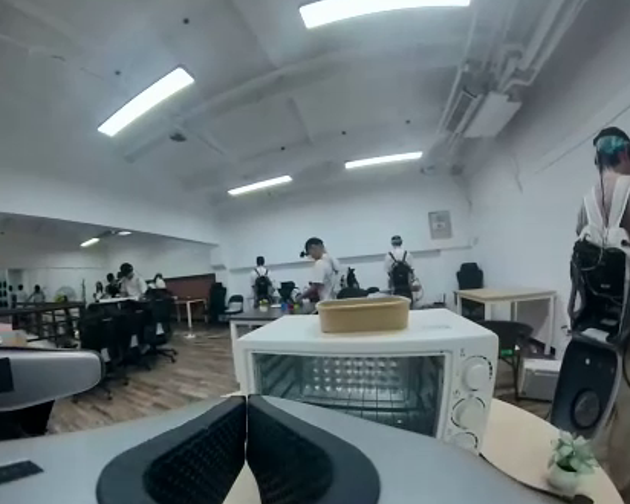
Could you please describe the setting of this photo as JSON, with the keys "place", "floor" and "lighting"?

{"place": "large indoor workspace with white walls", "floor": "wood-look planks", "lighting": "long bright ceiling lights"}

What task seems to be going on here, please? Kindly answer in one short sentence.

The gripper seems to be working around a small countertop oven, perhaps to handle the container on top of it.

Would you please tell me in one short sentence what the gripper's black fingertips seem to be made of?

They seem to be made of textured black rubber or a similar soft plastic.

Camera-to-pixel [337, 81] range in metres? Return JSON.

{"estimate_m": 2.61}

How far off is pixel [230, 242] from whoever took this picture in metres? Return JSON.

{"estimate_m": 5.17}

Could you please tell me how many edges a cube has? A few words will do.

Twelve edges

